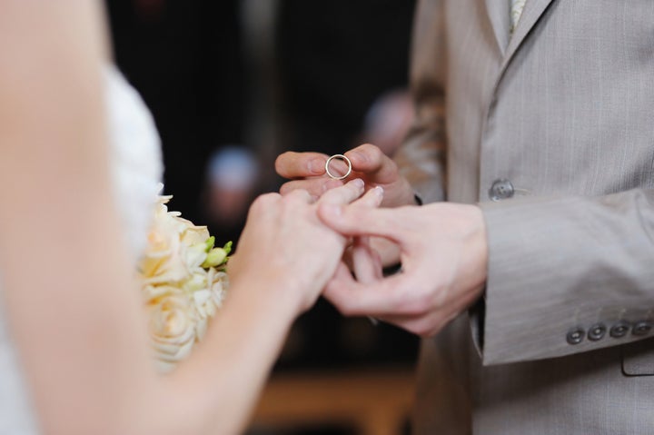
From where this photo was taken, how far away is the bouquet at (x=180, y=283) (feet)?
3.8 ft
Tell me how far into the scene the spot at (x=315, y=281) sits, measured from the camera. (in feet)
3.7 ft
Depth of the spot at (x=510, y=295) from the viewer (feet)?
4.0 ft
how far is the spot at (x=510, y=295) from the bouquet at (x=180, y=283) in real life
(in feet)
1.0 ft
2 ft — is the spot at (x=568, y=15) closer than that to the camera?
Nope
